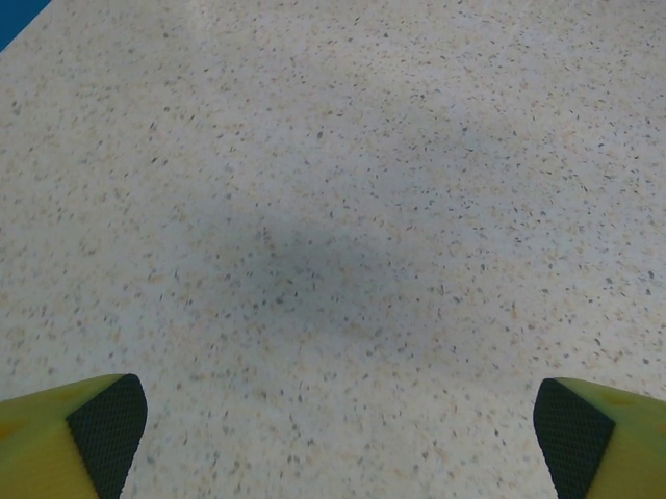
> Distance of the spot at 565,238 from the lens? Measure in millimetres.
237 millimetres
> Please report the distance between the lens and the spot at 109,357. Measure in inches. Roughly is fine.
8 inches
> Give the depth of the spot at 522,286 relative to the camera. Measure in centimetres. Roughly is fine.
22 centimetres
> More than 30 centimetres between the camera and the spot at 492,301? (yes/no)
no
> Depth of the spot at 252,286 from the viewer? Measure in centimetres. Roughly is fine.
21 centimetres
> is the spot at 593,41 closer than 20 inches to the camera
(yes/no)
yes
